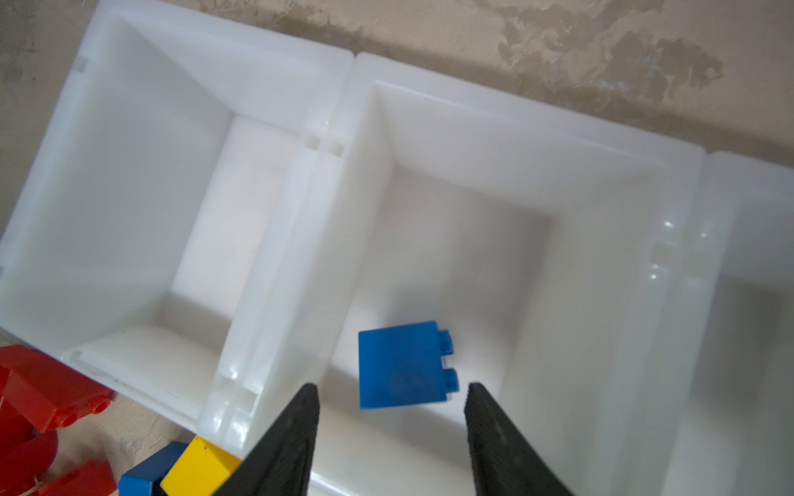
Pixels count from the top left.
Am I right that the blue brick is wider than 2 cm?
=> yes
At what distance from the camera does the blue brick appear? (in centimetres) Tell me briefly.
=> Around 13.0 cm.
